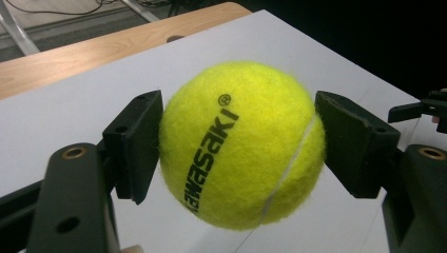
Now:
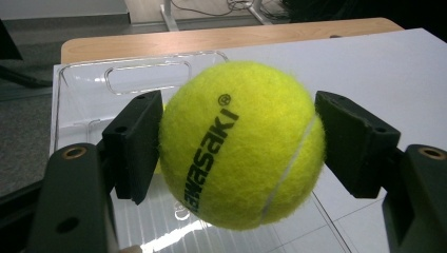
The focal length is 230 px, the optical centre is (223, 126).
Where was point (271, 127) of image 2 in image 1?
moved
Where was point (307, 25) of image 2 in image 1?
[138, 30]
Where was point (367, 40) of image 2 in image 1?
[206, 37]
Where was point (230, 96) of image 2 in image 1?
moved
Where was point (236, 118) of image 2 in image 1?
moved
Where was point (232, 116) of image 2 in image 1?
moved
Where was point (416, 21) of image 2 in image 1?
out of view
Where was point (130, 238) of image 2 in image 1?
out of view
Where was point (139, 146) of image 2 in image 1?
on the gripper
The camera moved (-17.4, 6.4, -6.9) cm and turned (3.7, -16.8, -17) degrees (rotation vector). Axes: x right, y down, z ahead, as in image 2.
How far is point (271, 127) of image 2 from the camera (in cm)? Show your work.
In image 1: it moved, so can't triangulate
Depth by eye ≈ 6.2 cm
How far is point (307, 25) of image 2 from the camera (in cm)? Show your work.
In image 1: (138, 30)
Lens distortion: small
Corrected for the turn = (138, 30) rotated by (-3.7, 16.8, 17) degrees = (236, 41)
Disparity in x = 236 - 307 = -71 px
Pixels from centre = 236 - 223 = 13 px
Depth = (focal length × move right - pixels from centre × move ahead) / disparity = (230 × (-17.4) - 13 × (-6.9)) / (-71) = (-4002 - (-89.7)) / (-71) = -3912.3 / (-71) = 55.1 cm
